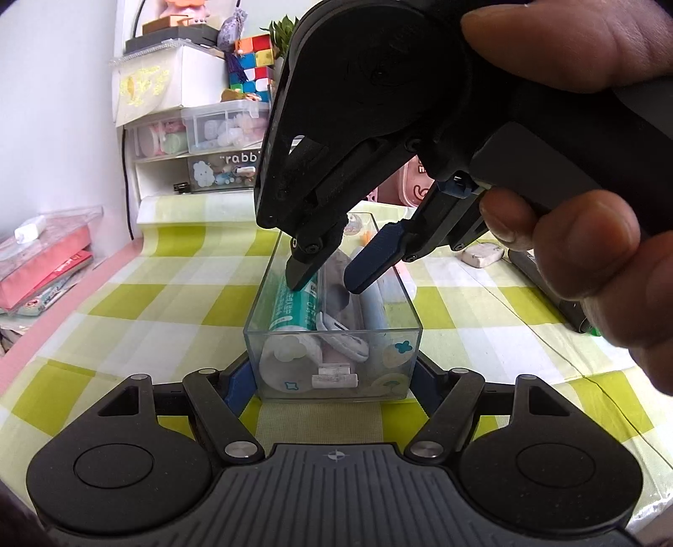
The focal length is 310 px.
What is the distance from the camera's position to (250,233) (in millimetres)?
323

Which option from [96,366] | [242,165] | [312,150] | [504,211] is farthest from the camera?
[242,165]

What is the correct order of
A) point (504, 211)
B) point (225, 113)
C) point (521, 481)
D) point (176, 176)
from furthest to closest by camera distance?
1. point (176, 176)
2. point (225, 113)
3. point (504, 211)
4. point (521, 481)

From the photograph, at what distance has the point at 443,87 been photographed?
0.211 feet

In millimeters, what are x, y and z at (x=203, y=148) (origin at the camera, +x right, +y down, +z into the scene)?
(-139, -143, 289)

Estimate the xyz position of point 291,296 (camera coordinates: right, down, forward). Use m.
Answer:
(-0.020, 0.005, 0.142)

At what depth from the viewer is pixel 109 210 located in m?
0.442

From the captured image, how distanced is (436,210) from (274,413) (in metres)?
0.117

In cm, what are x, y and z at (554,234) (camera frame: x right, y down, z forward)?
(4.4, -1.0, 5.1)

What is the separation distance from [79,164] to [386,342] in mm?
620

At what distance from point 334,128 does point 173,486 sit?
0.092 meters

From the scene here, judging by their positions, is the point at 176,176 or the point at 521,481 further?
the point at 176,176

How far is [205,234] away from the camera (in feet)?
1.020

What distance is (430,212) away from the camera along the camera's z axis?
138mm

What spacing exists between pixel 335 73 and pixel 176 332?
18.1 cm

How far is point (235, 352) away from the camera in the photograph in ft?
0.563

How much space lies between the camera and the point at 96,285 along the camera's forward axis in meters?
0.237

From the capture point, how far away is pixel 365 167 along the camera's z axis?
0.314 ft

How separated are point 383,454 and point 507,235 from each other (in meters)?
0.061

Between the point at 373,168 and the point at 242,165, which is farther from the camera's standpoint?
the point at 242,165

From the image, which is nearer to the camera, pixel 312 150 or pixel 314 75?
pixel 314 75

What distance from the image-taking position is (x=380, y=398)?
134 millimetres

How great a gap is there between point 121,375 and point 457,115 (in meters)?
0.200
